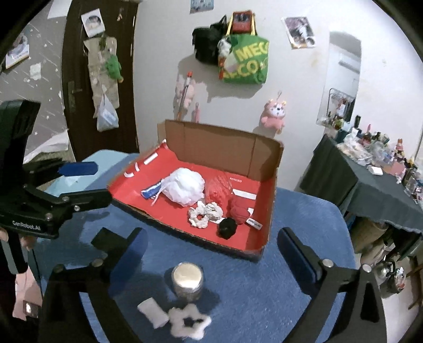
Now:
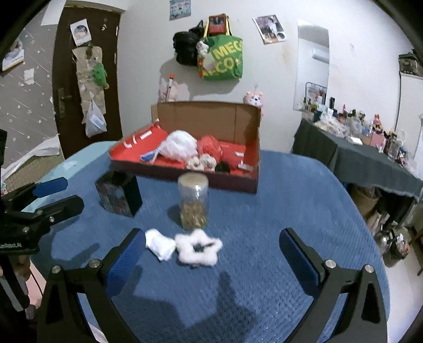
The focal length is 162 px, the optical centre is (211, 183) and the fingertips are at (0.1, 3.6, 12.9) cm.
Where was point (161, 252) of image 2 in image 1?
[155, 323]
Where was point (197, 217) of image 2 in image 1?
[192, 297]
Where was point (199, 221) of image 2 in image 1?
[193, 299]
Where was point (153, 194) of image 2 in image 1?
[152, 248]
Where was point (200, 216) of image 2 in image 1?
[194, 297]
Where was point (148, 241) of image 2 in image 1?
[144, 310]
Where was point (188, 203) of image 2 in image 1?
[183, 292]
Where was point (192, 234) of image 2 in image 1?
[185, 308]
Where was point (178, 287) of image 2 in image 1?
out of view
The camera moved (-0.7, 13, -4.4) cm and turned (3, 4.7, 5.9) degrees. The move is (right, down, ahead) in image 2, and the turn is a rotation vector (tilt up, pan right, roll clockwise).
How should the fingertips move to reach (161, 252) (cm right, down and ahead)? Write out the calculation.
Same point in image 1: (155, 323)
Lens distortion: too large to triangulate
Estimated depth ≈ 18.2 cm
Right of the camera ≈ -6.3 cm
Down from the camera ≈ 8.6 cm
Offset = (right, down, depth) - fingertips = (-6.3, 8.6, 18.2) - (0.1, 3.6, 12.9) = (-6.4, 5.0, 5.3) cm
Would the fingertips close on that exact spot? no
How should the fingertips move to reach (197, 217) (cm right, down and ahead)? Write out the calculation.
Same point in image 1: (192, 297)
Lens distortion: too large to triangulate
Estimated depth ≈ 22.4 cm
Right of the camera = (x - centre x) × depth / focal length = (197 - 211) × 22.4 / 162 = -1.9 cm
Down from the camera = (y - centre y) × depth / focal length = (217 - 183) × 22.4 / 162 = 4.7 cm
Offset = (right, down, depth) - fingertips = (-1.9, 4.7, 22.4) - (0.1, 3.6, 12.9) = (-2.0, 1.1, 9.5) cm
Would the fingertips close on that exact spot? no
